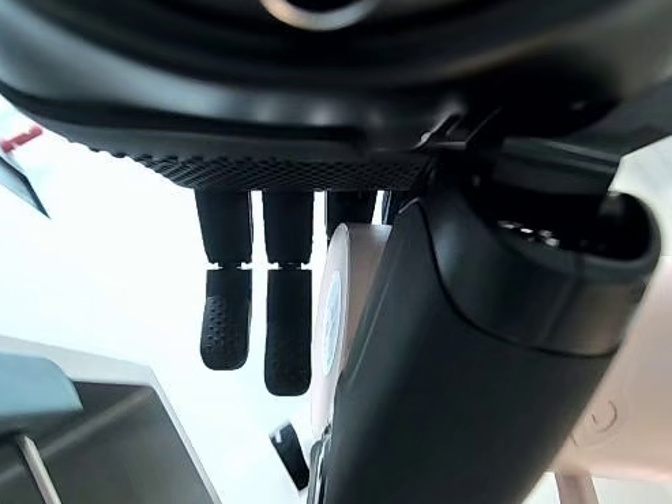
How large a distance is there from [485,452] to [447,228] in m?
0.039

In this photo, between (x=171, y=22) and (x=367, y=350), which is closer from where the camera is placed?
(x=171, y=22)

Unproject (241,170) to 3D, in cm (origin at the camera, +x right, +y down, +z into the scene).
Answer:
(-1.7, -1.5, 7.7)

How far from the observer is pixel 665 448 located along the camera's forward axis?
10.0cm

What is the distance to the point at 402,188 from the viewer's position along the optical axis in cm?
8.4

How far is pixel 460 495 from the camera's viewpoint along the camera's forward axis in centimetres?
7.3

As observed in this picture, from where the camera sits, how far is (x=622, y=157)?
0.179 ft

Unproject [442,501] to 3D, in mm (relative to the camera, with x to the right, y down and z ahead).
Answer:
(19, 45, 74)

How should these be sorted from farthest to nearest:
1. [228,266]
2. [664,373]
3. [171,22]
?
[228,266], [664,373], [171,22]

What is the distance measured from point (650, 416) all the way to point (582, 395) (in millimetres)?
59

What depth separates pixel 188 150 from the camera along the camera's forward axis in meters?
0.062

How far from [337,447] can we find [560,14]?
7.6 cm

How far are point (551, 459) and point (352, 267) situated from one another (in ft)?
0.193

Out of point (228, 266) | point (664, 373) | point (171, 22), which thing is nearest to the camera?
point (171, 22)

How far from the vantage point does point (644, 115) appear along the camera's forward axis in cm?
5.2

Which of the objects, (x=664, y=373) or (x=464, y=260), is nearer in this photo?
(x=464, y=260)

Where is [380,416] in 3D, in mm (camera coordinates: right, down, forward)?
(8, 28, 69)

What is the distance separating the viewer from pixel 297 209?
135 millimetres

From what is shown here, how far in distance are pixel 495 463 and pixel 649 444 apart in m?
0.059

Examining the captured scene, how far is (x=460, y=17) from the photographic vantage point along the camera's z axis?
0.046 metres

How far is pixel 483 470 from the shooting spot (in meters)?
0.070

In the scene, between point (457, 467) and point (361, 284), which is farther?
point (361, 284)

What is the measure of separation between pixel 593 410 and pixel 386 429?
6.4 cm
